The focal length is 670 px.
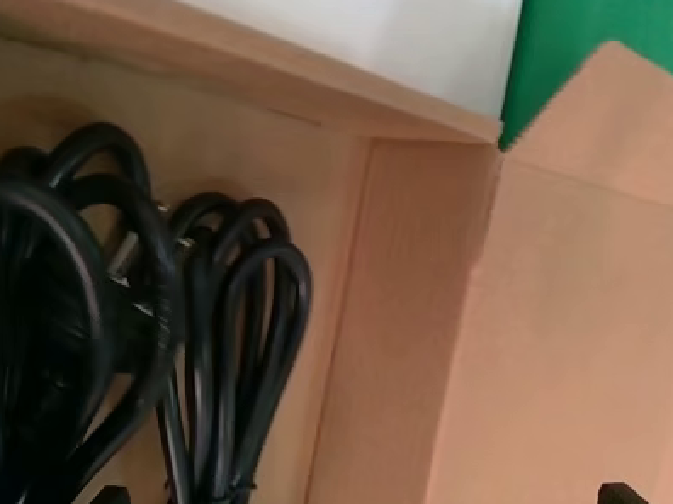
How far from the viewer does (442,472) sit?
0.782 feet

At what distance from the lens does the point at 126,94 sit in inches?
6.94

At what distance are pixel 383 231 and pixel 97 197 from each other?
0.125 metres

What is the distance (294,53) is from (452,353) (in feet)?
0.424

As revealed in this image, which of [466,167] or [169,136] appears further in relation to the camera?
[466,167]

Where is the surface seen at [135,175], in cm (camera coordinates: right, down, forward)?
(-5.0, -1.9, 16.5)

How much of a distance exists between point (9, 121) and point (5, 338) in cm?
5.1

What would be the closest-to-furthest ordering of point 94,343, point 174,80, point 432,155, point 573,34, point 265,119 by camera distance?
1. point 94,343
2. point 174,80
3. point 265,119
4. point 432,155
5. point 573,34

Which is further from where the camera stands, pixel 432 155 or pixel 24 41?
pixel 432 155

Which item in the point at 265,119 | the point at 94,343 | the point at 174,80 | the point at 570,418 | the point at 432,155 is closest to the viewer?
the point at 94,343

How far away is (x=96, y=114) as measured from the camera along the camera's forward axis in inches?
6.73

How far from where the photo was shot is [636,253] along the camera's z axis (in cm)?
29.3

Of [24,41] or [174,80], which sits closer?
[24,41]

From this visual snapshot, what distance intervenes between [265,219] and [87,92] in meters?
0.065

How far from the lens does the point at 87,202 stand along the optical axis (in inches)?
6.10

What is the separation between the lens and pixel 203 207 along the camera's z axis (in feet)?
0.626

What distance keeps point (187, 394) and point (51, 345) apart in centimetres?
4.8

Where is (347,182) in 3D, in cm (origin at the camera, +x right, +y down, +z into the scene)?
(0.4, -2.7, 25.4)

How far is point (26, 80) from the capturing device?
15.6 centimetres

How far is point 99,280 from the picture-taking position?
139 millimetres

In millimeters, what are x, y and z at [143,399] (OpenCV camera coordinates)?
(-45, 35, 156)

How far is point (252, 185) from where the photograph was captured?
0.217m

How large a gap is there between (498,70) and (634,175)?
8.5cm
